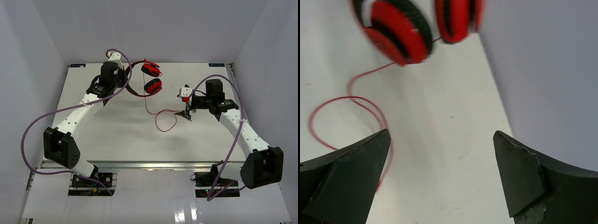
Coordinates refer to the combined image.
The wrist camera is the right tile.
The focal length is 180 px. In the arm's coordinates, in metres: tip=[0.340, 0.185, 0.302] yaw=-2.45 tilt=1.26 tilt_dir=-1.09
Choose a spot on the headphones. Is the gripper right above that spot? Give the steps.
Headphones: pixel (393, 32)
Where the gripper would land: (371, 156)
Error right in the image ≈ -0.038 m (as if seen from straight overhead; perspective puts the point's pixel right of the landing spot)
Error up in the image ≈ 0.119 m
Image right, in the arm's axes = (cos(yaw), sin(yaw)) = (cos(-2.45), sin(-2.45)) = (-0.770, -0.638)
Image up, in the arm's axes = (-sin(yaw), cos(yaw)) = (0.638, -0.770)
Move = error right × image right + error up × image up = -0.038 × (-0.770, -0.638) + 0.119 × (0.638, -0.770) = (0.105, -0.067) m
Target = tip + move = (0.340, 0.185) + (0.105, -0.067) = (0.445, 0.118) m
Length of the move = √(0.105² + (-0.067)²) = 0.125 m
Lined up (within 0.02 m)? 0.125 ≥ 0.02, so no
